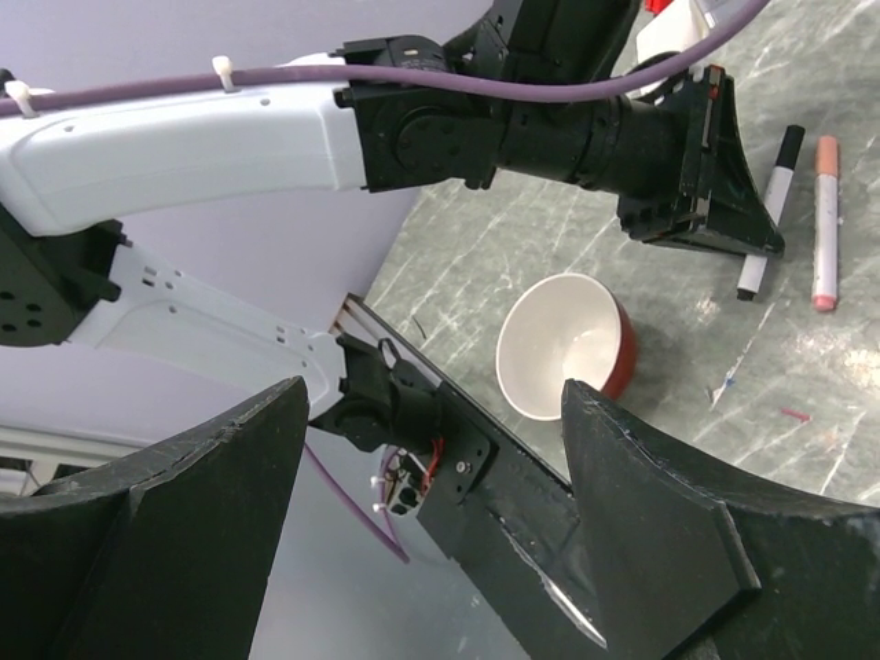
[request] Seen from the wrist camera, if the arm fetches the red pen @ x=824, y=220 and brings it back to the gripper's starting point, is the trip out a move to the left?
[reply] no
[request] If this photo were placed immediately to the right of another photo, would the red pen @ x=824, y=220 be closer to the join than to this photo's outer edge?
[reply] no
